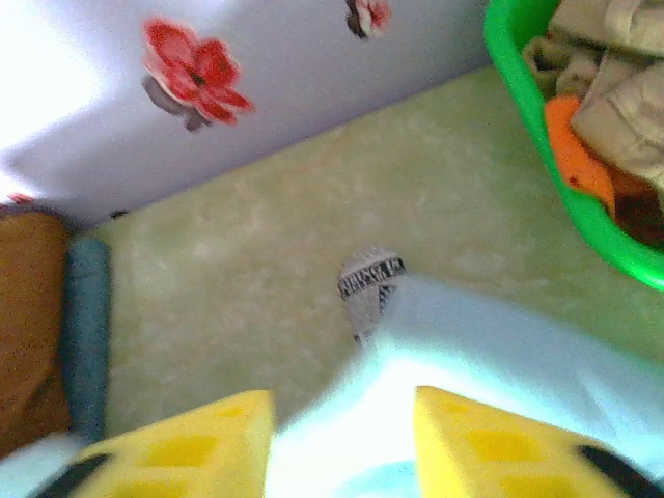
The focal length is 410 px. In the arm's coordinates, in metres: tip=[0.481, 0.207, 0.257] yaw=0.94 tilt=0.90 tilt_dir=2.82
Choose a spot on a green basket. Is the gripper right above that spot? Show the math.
Green basket: at (587, 220)
Where the gripper would land: (458, 417)
Offset right in the image ≈ 0.093 m
Offset up in the image ≈ 0.096 m
Image right, in the arm's axes = (cos(yaw), sin(yaw)) = (cos(0.94), sin(0.94)) = (0.590, 0.808)
Image up, in the arm's axes = (-sin(yaw), cos(yaw)) = (-0.808, 0.590)
Move = offset right × image right + offset up × image up = 0.093 × (0.590, 0.808) + 0.096 × (-0.808, 0.590) = (-0.023, 0.132) m
New position = tip + move = (0.481, 0.207) + (-0.023, 0.132) = (0.458, 0.339) m
Distance to move = √((-0.023)² + 0.132²) = 0.134 m
Lined up (within 0.02 m)? 0.134 ≥ 0.02, so no
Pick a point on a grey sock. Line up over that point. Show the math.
Grey sock: at (369, 280)
Where the gripper would land: (458, 417)
Offset right in the image ≈ -0.050 m
Offset up in the image ≈ 0.100 m
Image right, in the arm's axes = (cos(yaw), sin(yaw)) = (cos(0.94), sin(0.94)) = (0.590, 0.808)
Image up, in the arm's axes = (-sin(yaw), cos(yaw)) = (-0.808, 0.590)
Move = offset right × image right + offset up × image up = -0.050 × (0.590, 0.808) + 0.100 × (-0.808, 0.590) = (-0.110, 0.019) m
New position = tip + move = (0.481, 0.207) + (-0.110, 0.019) = (0.371, 0.226) m
Distance to move = √((-0.110)² + 0.019²) = 0.112 m
Lined up already (within 0.02 m)? 0.112 ≥ 0.02, so no
